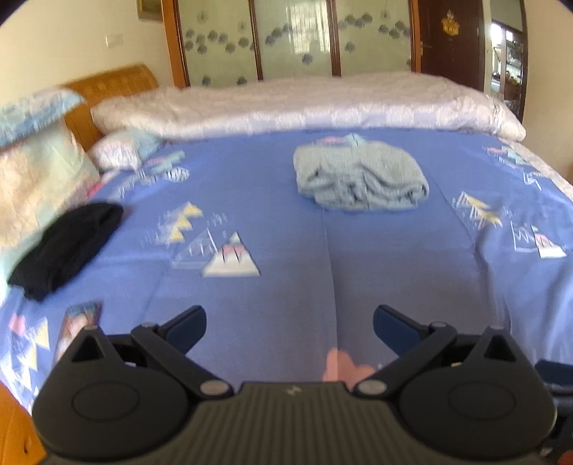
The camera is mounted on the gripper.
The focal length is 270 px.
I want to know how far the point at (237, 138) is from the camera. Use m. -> That's 0.849 meters.
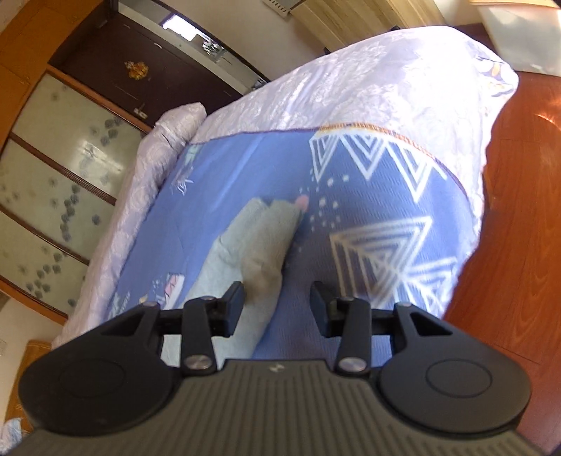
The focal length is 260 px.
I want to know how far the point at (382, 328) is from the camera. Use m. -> That's 0.087 meters.
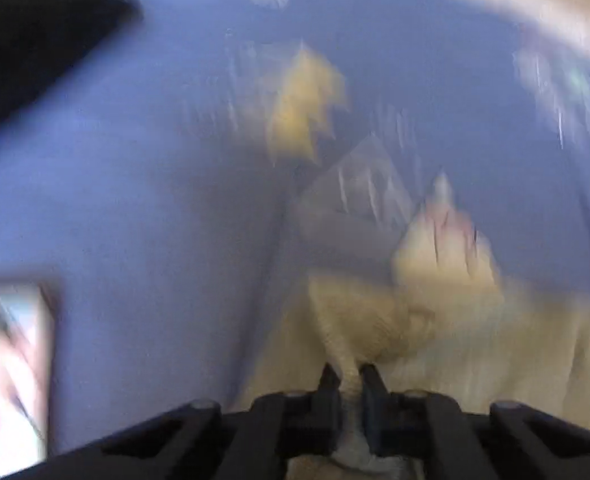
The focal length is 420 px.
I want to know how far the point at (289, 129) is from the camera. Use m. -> That's 0.293 meters.
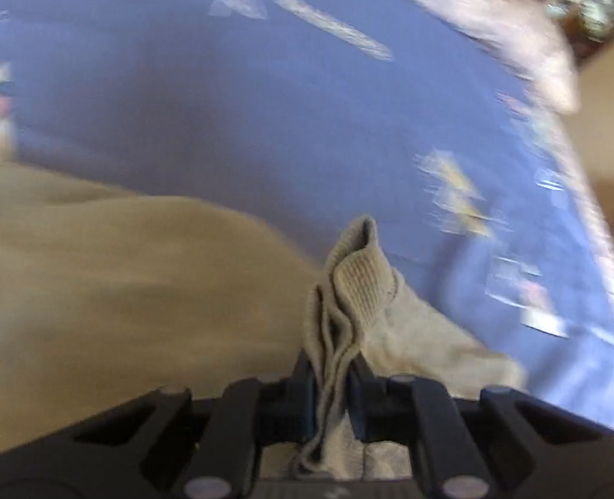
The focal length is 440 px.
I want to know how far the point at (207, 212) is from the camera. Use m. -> That's 0.219 meters.
